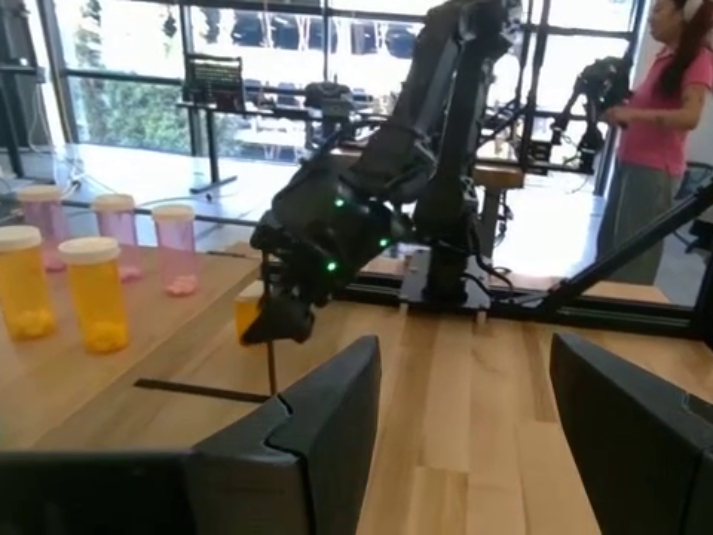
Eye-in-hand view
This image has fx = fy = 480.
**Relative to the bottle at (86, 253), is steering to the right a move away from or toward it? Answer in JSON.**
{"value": "away from"}

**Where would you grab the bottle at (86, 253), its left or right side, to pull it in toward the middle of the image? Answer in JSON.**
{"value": "right"}

